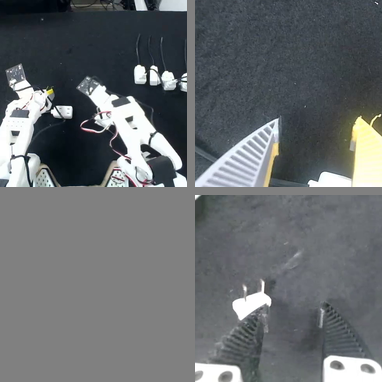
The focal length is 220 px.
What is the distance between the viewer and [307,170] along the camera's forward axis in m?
0.157

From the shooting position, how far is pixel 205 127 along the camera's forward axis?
0.147 m

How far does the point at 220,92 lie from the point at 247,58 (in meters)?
0.030

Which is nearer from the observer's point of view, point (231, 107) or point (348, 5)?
point (231, 107)

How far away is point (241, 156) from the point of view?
0.091 m

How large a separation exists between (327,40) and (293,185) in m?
0.111

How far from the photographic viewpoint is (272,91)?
16.1 centimetres

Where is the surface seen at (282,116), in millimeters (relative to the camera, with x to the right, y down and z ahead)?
(-4, 16, 159)

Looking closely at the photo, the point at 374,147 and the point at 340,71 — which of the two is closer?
the point at 374,147

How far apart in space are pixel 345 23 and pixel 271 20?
0.061 metres

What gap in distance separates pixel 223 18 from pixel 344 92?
104 mm

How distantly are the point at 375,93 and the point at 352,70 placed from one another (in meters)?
0.027

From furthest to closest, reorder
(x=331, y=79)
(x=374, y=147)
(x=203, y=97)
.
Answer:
(x=331, y=79) > (x=203, y=97) > (x=374, y=147)

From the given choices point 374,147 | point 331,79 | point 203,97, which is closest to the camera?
point 374,147

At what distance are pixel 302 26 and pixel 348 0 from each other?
49 millimetres

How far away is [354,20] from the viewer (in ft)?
0.606

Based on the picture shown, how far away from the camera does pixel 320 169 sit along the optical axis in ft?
0.520

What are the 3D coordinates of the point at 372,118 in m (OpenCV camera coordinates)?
(0.066, 0.020, 0.173)

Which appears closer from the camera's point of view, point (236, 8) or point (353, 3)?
point (236, 8)

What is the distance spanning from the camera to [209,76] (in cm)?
15.3

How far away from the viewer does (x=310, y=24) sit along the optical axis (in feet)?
0.578

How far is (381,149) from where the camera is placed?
0.102 m

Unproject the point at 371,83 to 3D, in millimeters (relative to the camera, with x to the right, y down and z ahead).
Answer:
(67, -8, 178)
